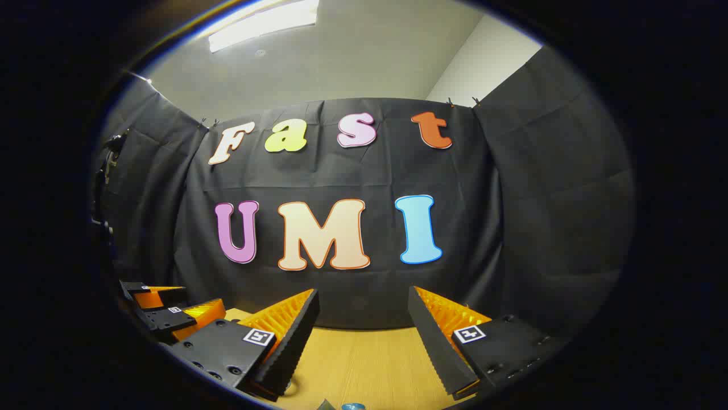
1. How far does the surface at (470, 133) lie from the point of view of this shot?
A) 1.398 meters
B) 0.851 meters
B
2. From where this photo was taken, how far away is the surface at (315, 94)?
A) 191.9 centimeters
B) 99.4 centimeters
A
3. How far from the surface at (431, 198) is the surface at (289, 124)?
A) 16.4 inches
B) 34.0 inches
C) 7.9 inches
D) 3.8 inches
B
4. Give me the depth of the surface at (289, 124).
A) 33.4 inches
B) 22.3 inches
A
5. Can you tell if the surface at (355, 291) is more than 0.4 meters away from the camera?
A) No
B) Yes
B
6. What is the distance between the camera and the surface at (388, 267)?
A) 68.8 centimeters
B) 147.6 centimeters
A
